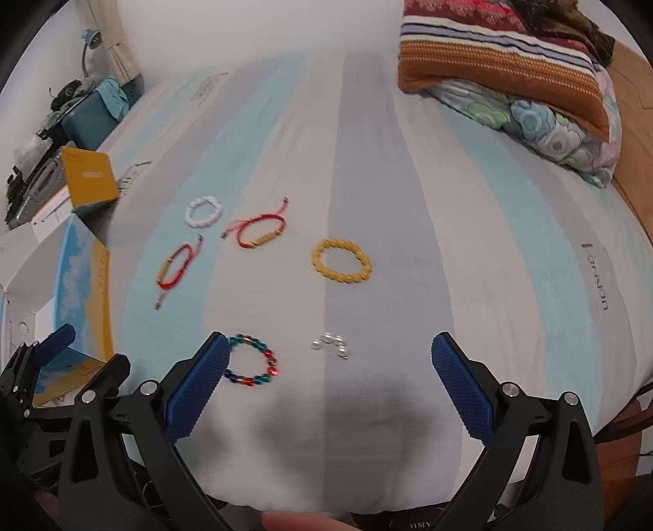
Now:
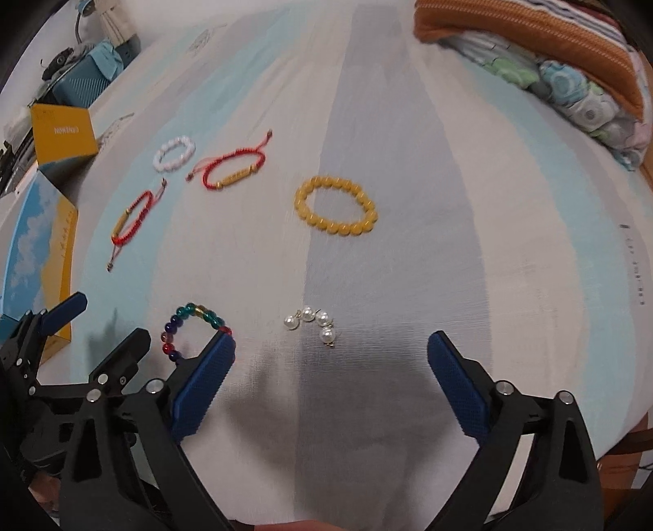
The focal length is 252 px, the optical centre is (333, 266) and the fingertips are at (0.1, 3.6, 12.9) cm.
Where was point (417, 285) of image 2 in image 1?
[401, 314]
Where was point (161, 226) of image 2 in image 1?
[205, 275]
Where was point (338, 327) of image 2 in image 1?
[349, 346]
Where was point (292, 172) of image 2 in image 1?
[307, 235]
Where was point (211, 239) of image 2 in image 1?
[250, 287]
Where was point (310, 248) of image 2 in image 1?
[326, 292]
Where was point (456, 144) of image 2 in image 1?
[430, 200]
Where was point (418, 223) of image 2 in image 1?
[401, 271]
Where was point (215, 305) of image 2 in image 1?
[258, 335]
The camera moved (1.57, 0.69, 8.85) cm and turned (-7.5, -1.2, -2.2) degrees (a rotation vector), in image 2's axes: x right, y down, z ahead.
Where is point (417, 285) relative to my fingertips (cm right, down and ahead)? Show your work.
Match in image 1: (401, 314)
Lens distortion: small
Without the rotation = (401, 314) rotated by (7.5, 1.2, 2.2) degrees = (404, 283)
Shift in x = 404 - 417 = -13 px
Pixels from centre = 404 - 333 = 71 px
Depth = (focal length * move right - pixels from centre * move ahead) / shift = (252 * 1.57 - 71 * 8.85) / (-13) = (395.64 - 628.35) / (-13) = -232.71 / (-13) = 17.9 cm
Right of the camera: about 6.2 cm
Down from the camera: about 1.4 cm
From the fingertips = (right, down, depth) - fingertips = (6.2, 1.4, 17.9) - (0.1, 3.6, 12.9) = (6.1, -2.2, 5.0) cm
If I closed now, would that point be between the fingertips? no
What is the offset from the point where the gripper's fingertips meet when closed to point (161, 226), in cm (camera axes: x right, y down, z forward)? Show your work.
Match in image 1: (205, 275)
Lens distortion: too large to triangulate
Depth: about 21.3 cm
Right of the camera: about -17.7 cm
Down from the camera: about -4.2 cm
From the fingertips = (right, down, depth) - fingertips = (-17.7, -4.2, 21.3) - (0.1, 3.6, 12.9) = (-17.8, -7.8, 8.4) cm
If I closed now, would that point be between the fingertips? no
